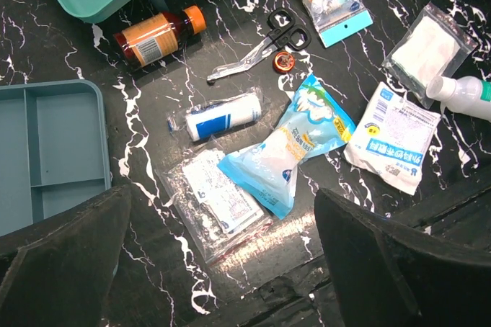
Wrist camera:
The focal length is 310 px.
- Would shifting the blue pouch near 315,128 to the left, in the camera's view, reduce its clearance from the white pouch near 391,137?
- No.
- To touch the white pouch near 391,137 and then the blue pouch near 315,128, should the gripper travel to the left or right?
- Left.
